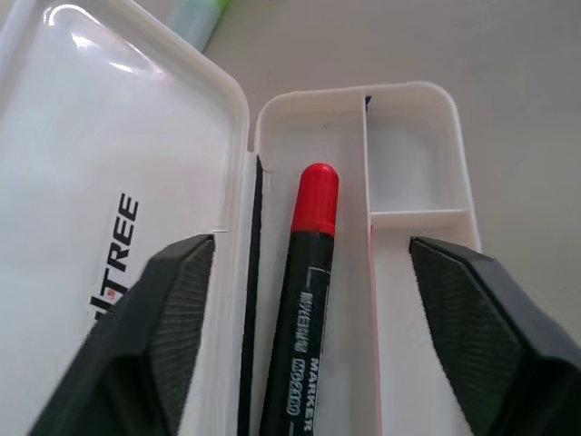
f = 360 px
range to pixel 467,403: 0.071 meters
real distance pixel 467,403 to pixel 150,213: 0.108 meters
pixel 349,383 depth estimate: 0.137 meters
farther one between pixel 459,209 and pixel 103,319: pixel 459,209
